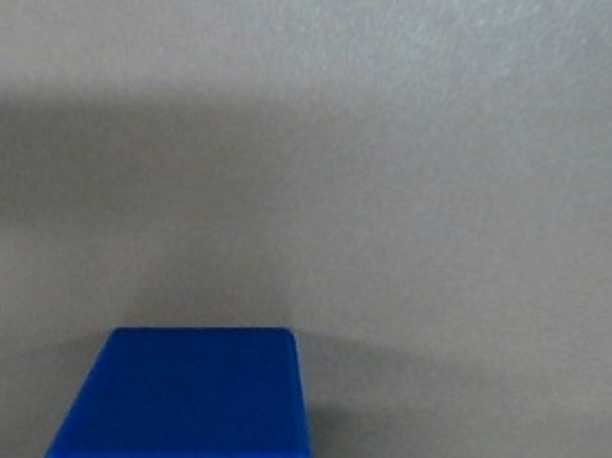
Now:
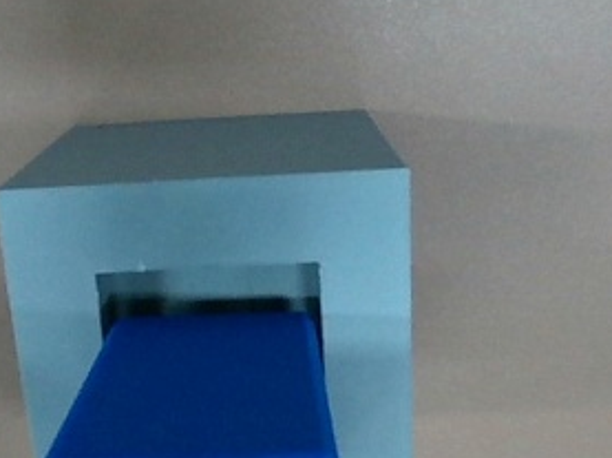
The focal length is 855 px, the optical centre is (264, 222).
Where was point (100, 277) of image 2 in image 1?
out of view
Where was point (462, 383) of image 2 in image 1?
out of view
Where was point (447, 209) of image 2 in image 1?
out of view
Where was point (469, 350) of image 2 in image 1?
out of view
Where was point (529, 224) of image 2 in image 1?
out of view
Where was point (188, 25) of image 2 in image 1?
out of view
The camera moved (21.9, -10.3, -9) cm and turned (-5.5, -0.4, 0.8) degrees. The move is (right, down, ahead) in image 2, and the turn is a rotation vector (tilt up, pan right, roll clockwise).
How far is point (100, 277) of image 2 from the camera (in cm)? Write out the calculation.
In image 1: out of view, so can't triangulate
Depth by eye ≈ 19.0 cm
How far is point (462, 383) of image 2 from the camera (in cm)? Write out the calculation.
In image 1: out of view, so can't triangulate
Depth by eye ≈ 28.2 cm
